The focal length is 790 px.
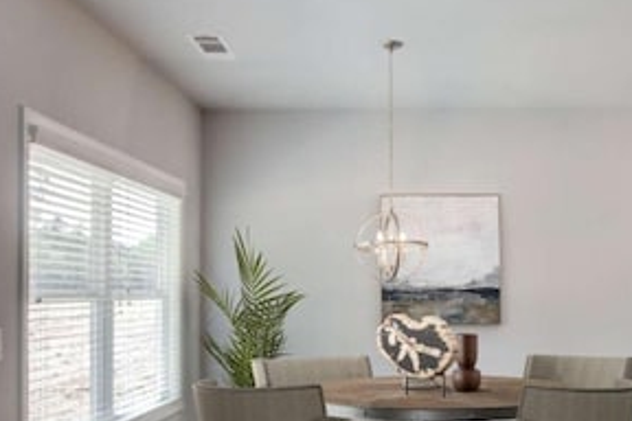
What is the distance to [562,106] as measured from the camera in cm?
549

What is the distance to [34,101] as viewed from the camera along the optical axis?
11.3 feet

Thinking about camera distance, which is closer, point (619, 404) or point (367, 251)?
point (619, 404)

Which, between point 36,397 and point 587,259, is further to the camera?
point 587,259

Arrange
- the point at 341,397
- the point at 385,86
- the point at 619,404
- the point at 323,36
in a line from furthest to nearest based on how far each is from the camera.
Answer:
the point at 385,86
the point at 323,36
the point at 341,397
the point at 619,404

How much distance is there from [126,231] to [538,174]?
284 centimetres

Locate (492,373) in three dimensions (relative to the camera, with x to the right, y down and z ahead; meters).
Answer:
(1.25, 1.16, 5.43)

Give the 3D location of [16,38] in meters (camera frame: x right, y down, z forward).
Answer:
(-1.14, -0.66, 3.34)

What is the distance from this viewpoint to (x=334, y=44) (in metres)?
4.31

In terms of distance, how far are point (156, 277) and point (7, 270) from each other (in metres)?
1.89

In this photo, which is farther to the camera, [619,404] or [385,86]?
[385,86]

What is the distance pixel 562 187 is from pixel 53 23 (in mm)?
3491

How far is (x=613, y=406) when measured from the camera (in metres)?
2.87

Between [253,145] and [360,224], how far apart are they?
3.18 feet

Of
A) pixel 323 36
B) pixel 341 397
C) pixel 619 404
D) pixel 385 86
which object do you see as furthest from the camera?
pixel 385 86

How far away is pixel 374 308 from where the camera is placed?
5653mm

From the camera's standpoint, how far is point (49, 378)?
362 centimetres

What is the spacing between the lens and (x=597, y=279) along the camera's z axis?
5.44 meters

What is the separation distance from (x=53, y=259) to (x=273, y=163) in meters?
2.37

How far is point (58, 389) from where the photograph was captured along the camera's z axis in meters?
3.69

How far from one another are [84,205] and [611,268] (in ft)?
11.6

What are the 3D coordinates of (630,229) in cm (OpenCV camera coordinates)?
(226, 13, 543)

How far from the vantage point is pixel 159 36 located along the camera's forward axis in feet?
14.1
